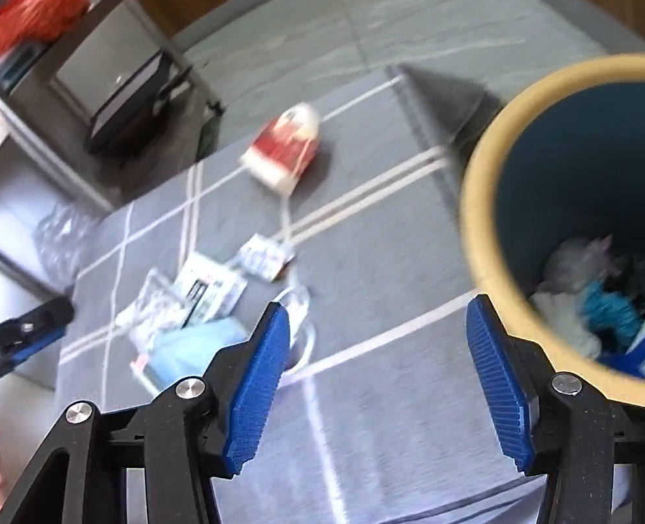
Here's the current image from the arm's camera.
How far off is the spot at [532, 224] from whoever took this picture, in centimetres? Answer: Depth: 31.7 centimetres.
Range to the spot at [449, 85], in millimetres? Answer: I'd estimate 411 millimetres.
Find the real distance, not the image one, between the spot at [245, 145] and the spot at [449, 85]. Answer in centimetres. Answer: The distance is about 24.6 centimetres.
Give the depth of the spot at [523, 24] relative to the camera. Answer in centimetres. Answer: The depth is 65.6 centimetres.
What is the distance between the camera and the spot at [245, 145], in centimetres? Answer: Around 44.5 centimetres.
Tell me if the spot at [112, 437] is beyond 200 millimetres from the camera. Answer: No
